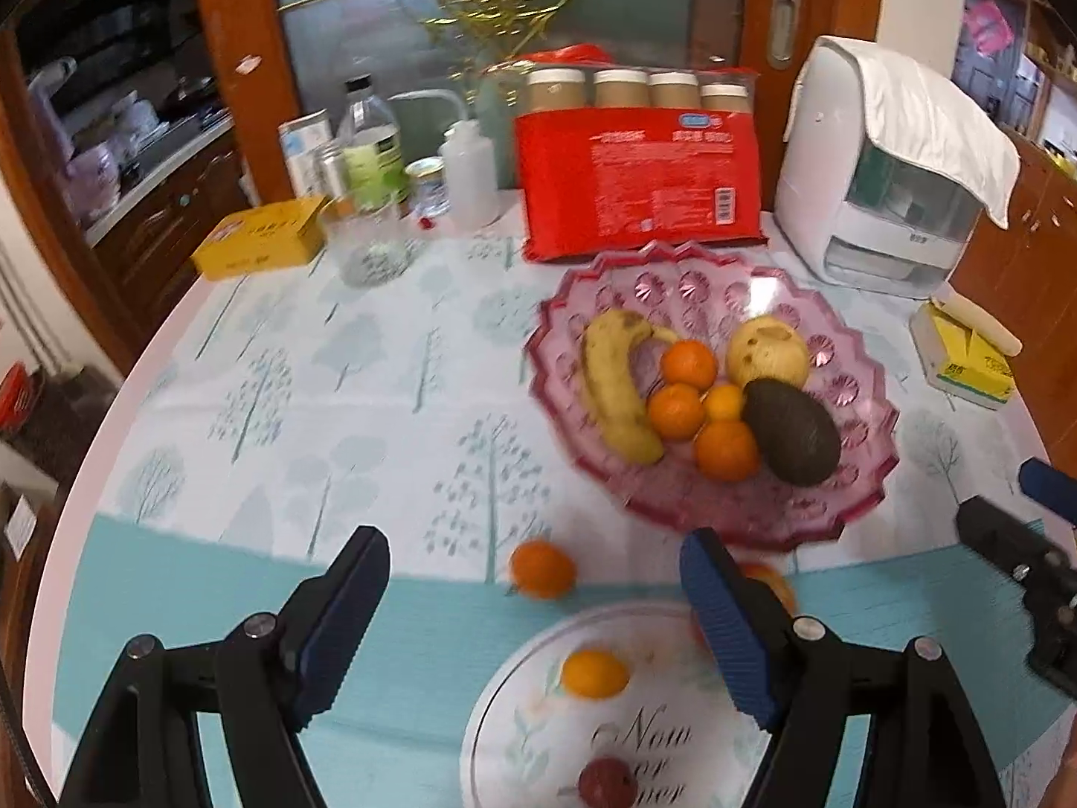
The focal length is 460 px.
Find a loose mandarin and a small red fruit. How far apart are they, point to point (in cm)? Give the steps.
Loose mandarin: at (544, 570), depth ~ 24.3 cm
Small red fruit: at (607, 786), depth ~ 17.2 cm
Offset in the image plane ~ 10.6 cm
Depth offset = 24.3 - 17.2 = 7.1 cm
Total distance = sqrt(offset in the image plane**2 + depth offset**2) = sqrt(10.6**2 + 7.1**2) = 12.8 cm
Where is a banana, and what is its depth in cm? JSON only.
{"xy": [611, 387], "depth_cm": 28.5}
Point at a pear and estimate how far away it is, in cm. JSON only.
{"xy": [767, 352], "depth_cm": 29.1}
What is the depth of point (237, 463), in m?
0.327
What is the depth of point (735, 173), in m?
0.417
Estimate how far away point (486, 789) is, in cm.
19.5
